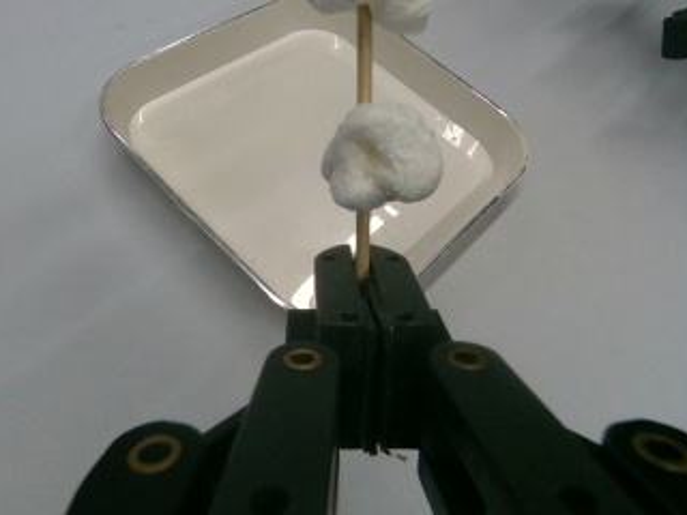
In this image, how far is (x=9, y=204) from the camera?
170mm

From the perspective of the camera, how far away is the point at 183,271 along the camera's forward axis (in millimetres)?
173

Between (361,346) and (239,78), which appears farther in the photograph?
(239,78)

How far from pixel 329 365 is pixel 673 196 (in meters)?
0.257

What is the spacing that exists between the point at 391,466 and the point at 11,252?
155mm

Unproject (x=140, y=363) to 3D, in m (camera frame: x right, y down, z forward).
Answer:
(-0.069, 0.036, 0.153)

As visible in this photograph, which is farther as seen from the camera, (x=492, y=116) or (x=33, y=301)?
(x=492, y=116)

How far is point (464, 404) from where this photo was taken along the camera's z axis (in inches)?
2.47

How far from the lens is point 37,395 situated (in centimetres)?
14.1

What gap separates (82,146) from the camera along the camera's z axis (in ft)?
0.623

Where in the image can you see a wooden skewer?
(366, 71)

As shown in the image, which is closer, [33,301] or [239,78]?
[33,301]

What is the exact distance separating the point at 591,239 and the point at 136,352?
0.671ft

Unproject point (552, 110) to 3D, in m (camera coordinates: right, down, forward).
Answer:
(0.117, -0.083, 0.270)

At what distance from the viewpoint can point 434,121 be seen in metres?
0.241

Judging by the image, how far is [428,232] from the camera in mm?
205

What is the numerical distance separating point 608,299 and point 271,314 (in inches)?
5.81

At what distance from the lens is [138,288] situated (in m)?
0.166
